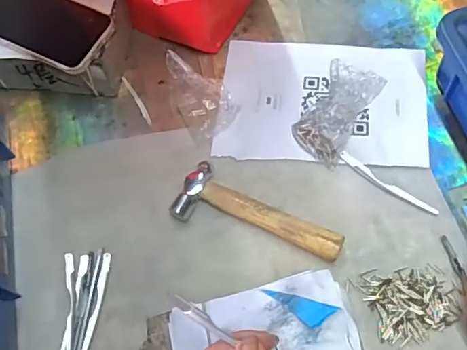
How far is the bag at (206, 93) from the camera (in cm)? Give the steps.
Edges: (167, 49), (220, 131)
Real span across the line of sight ≈ 10.2 cm
Span in pixels = sqrt((220 - 167)^2 + (131 - 49)^2) = 98 px
Focal length ≈ 480 px
Distance = focal length * real span / span in pixels = 480 * 10.2 / 98 = 50.0 cm
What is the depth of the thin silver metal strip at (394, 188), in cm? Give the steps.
Edges: (339, 154), (434, 214)
Real span across the line of sight ≈ 10.7 cm
Span in pixels = sqrt((434 - 339)^2 + (214 - 154)^2) = 112 px
Distance = focal length * real span / span in pixels = 480 * 10.7 / 112 = 45.9 cm
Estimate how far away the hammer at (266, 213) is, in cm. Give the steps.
Edges: (184, 178), (337, 257)
Real span across the line of sight ≈ 16.0 cm
Span in pixels = sqrt((337 - 184)^2 + (257 - 178)^2) = 172 px
Distance = focal length * real span / span in pixels = 480 * 16.0 / 172 = 44.7 cm
